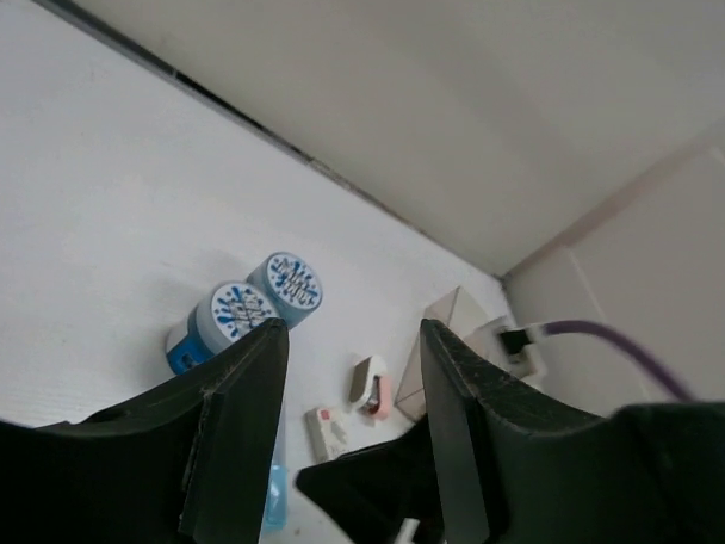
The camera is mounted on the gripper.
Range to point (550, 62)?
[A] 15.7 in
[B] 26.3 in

[B] 26.3 in

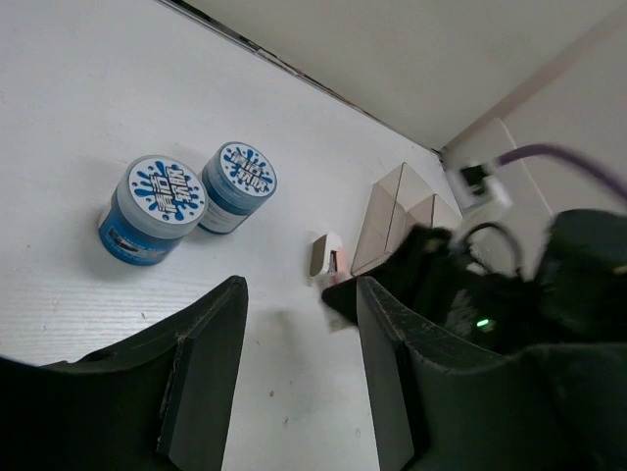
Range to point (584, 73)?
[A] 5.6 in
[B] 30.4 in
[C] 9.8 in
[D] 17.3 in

[B] 30.4 in

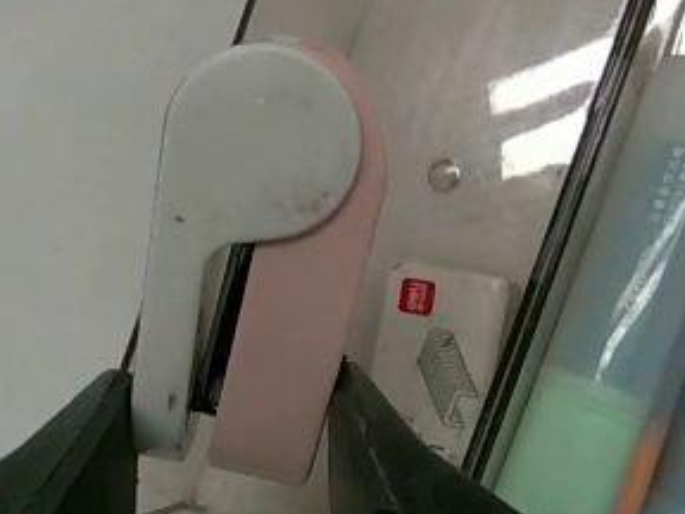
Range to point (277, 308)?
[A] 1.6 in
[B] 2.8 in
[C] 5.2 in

[C] 5.2 in

